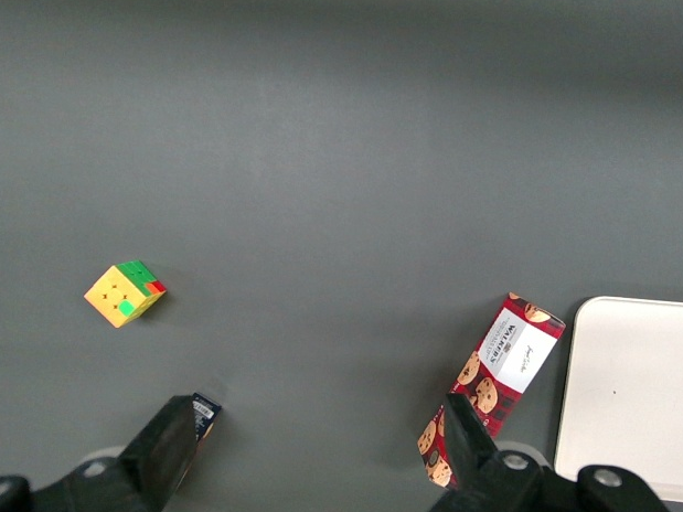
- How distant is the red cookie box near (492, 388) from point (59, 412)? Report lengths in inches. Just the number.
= 23
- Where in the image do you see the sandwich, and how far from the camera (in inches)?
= Sandwich not found.
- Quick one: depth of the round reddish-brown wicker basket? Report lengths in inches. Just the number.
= Not visible.
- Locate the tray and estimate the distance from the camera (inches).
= (631, 395), 22 in
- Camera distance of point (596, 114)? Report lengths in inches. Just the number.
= 20
